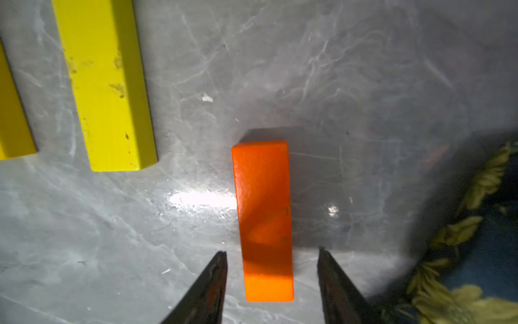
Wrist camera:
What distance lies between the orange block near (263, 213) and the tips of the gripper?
0.026m
